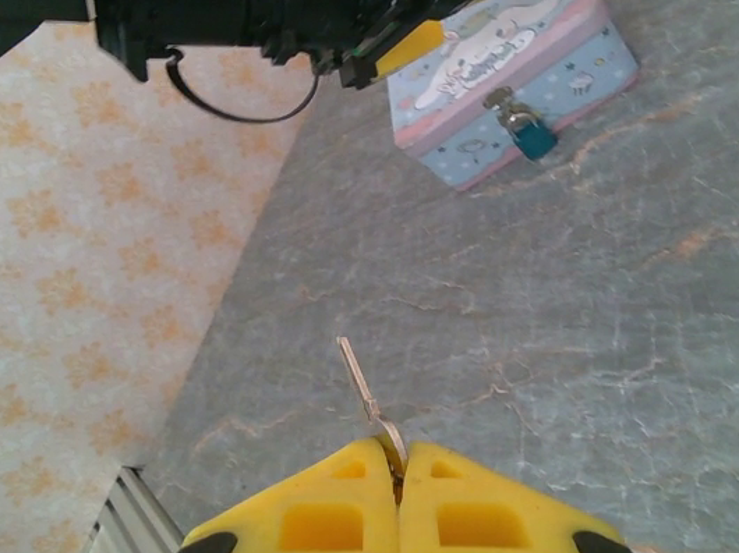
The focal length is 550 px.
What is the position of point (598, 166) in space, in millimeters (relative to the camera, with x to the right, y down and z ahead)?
(161, -77, 371)

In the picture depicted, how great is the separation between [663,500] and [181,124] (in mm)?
667

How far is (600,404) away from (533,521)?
27.0cm

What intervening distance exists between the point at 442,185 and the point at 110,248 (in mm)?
430

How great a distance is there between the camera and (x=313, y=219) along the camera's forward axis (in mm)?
625

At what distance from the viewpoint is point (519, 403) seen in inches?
13.60

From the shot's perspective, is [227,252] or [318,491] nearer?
[318,491]

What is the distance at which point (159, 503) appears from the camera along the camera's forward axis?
2.025ft

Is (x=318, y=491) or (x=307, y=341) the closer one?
(x=318, y=491)

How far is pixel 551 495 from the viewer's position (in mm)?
308

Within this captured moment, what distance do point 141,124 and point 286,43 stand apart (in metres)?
0.49

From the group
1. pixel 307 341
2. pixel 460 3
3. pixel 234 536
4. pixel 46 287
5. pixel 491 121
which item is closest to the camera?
pixel 234 536

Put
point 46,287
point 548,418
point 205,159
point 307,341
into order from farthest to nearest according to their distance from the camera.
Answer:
1. point 205,159
2. point 46,287
3. point 307,341
4. point 548,418

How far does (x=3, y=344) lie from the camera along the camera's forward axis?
625mm

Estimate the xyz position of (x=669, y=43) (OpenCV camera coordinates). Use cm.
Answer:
(21.2, -16.5, 36.7)

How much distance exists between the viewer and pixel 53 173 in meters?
0.63

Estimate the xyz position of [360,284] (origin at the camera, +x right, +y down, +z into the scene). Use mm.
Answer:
(-8, 8, 514)

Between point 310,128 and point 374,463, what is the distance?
0.69 metres

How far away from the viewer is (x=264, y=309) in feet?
2.04

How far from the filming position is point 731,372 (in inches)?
10.42

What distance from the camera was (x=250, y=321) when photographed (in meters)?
0.64

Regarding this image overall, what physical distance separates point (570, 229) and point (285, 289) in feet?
1.10

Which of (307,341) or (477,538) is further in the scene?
(307,341)
